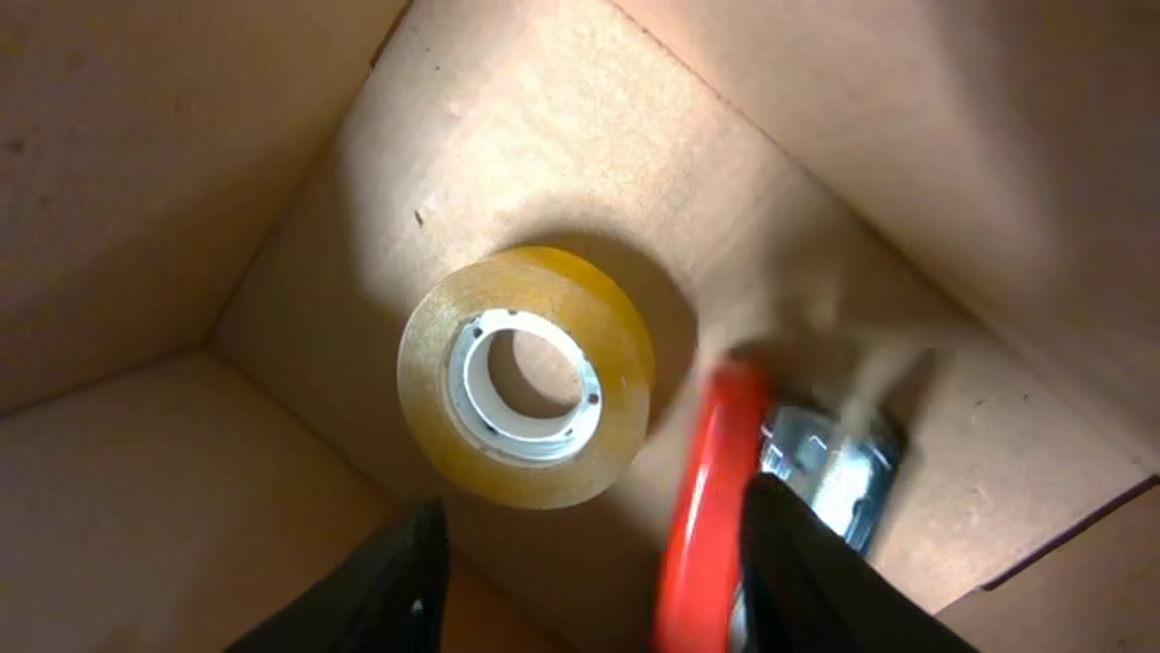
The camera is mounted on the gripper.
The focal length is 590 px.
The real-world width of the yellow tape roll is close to six centimetres.
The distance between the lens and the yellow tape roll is thirteen centimetres.
